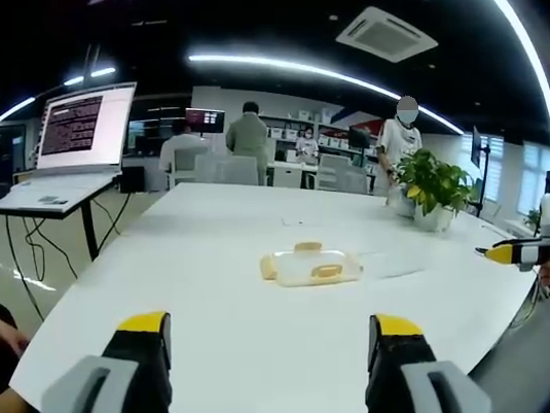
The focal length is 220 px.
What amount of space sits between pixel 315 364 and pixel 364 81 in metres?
4.97

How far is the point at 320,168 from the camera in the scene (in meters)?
3.02

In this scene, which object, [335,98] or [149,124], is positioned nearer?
[149,124]

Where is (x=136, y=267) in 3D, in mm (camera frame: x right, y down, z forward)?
(-260, 111, 335)

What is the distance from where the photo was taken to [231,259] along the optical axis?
0.42 m

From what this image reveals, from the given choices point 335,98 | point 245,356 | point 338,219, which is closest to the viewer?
point 245,356

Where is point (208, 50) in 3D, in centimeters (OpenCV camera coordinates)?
(-127.8, -303.7, 328.9)

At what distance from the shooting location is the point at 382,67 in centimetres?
306.4

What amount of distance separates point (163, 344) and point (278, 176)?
315.4 cm

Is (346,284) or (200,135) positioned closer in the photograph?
(346,284)

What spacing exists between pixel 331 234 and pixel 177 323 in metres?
0.49

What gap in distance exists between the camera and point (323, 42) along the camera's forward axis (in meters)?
2.77

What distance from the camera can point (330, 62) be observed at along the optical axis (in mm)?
3409

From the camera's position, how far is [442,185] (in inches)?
25.77

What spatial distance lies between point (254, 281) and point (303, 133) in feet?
18.62

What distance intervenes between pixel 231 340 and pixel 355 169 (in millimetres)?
3011

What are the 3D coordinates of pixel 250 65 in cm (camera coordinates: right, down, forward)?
(-56.3, -331.4, 430.7)

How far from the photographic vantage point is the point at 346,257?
0.46 metres

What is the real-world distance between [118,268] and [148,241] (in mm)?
129

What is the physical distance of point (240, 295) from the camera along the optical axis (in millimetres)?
316

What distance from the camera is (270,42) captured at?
2.99m

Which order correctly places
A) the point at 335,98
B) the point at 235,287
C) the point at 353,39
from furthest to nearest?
the point at 335,98, the point at 353,39, the point at 235,287

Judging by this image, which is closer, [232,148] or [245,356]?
[245,356]
